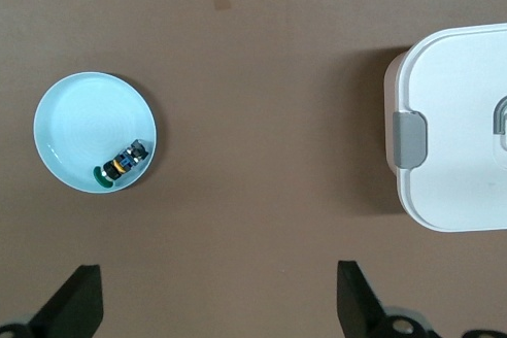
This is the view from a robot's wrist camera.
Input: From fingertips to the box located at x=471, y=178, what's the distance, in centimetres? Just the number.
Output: 38.9
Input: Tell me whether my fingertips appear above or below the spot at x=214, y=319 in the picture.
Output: above
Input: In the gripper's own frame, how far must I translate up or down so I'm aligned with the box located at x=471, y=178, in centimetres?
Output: 2.9 down
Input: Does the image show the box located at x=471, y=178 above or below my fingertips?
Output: above
